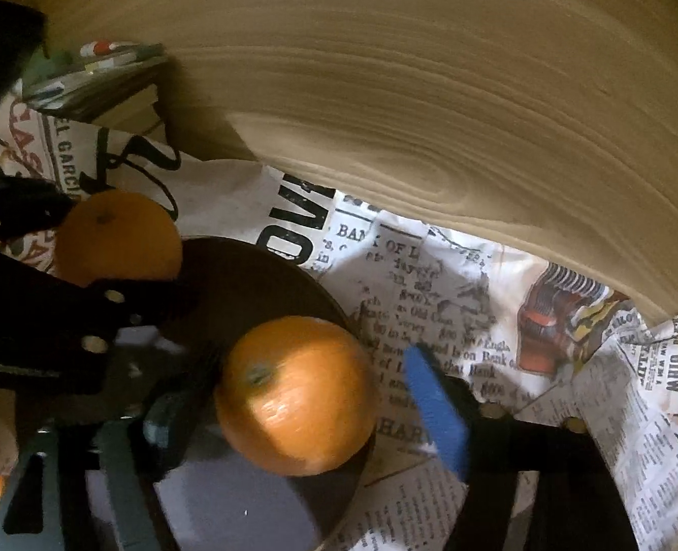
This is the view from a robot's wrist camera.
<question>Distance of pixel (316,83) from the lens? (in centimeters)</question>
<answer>17.7 cm</answer>
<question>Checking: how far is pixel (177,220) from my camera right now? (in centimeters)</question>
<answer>22.1 cm</answer>
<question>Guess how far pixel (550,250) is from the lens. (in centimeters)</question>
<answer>19.2 cm</answer>
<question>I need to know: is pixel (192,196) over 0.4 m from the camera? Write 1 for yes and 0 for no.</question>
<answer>0</answer>
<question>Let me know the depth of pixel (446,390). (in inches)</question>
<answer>3.3 in</answer>
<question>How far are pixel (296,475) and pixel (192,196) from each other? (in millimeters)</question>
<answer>206 mm</answer>
